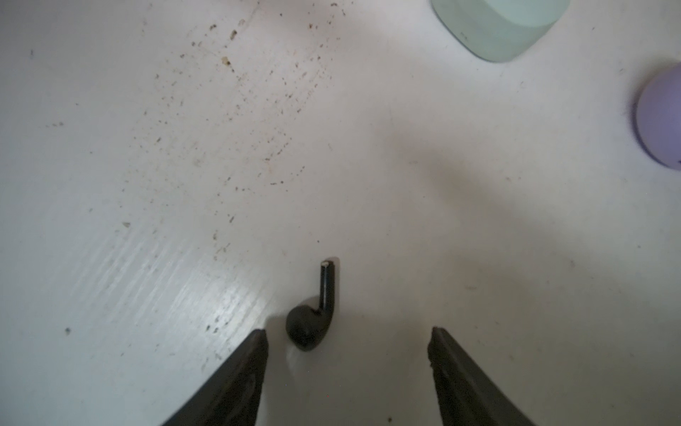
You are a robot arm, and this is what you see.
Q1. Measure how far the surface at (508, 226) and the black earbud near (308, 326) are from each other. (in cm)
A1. 9.7 centimetres

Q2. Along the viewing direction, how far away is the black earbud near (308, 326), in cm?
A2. 9.6 centimetres

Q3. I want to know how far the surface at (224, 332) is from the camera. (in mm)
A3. 98 millimetres

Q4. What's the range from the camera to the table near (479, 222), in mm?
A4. 109 millimetres

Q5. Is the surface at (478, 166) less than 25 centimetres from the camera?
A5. Yep

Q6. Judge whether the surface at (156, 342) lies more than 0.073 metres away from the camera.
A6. Yep

